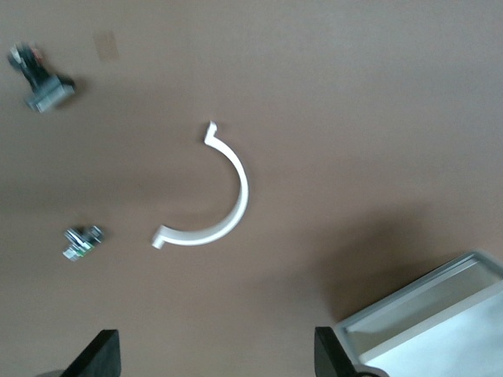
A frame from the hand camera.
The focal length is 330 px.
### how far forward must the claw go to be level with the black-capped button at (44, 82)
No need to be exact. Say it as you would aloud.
nine inches

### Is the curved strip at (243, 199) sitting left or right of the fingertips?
right

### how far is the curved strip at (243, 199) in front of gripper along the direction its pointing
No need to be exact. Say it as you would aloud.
twelve inches

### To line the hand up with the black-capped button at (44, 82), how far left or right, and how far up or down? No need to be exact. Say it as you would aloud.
eight inches left / seven inches up

